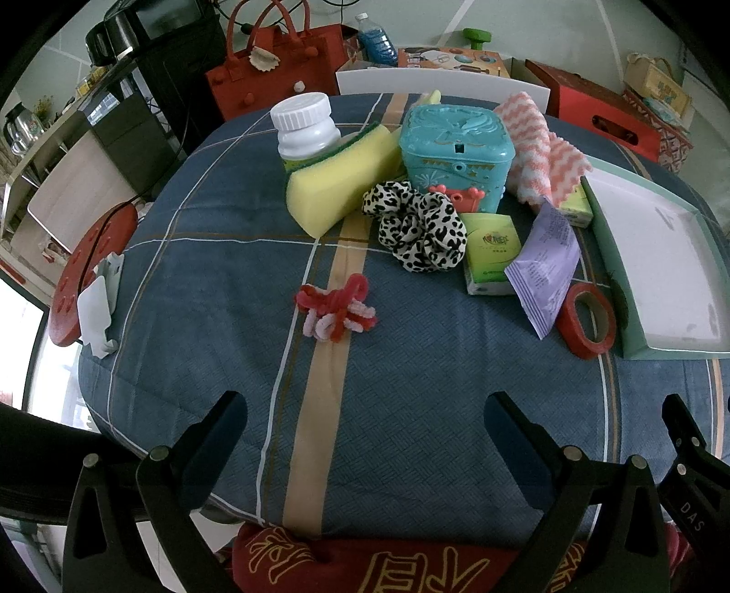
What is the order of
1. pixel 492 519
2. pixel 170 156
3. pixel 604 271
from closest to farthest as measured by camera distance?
pixel 492 519, pixel 604 271, pixel 170 156

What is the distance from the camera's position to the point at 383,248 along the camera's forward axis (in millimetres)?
222

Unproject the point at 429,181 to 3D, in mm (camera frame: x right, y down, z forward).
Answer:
(47, -96, 184)

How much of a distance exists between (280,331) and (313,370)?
4.1cm

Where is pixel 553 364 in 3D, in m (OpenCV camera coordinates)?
(0.131, 0.035, 0.161)

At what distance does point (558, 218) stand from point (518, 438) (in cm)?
17.5

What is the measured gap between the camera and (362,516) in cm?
13.8

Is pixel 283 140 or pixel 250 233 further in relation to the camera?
pixel 250 233

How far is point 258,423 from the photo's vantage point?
0.565ft

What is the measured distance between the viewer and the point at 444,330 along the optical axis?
185mm

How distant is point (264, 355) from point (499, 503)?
18.9 cm

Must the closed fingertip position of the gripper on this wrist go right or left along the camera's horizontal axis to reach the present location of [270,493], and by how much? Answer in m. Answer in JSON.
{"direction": "left", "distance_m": 0.061}

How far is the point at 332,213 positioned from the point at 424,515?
0.716ft

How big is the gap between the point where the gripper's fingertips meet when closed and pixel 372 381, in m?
0.05

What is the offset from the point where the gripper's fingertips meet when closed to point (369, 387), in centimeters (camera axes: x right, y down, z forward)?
(0.4, 1.2, 4.5)

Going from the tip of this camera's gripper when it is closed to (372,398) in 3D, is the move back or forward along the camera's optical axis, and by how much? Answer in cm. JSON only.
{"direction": "forward", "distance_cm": 4.1}

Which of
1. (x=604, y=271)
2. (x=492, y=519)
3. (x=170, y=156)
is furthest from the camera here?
(x=170, y=156)

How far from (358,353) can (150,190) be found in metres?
0.87

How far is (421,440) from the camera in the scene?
0.16 meters

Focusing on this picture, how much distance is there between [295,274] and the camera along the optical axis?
222mm

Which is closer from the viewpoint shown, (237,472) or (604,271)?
(237,472)

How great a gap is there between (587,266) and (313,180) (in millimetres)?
236

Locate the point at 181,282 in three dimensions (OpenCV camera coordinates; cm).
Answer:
(-18.2, -3.2, 23.7)

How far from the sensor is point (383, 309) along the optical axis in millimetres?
198

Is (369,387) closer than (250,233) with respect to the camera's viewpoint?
Yes

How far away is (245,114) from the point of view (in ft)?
1.38

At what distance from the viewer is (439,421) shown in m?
0.16
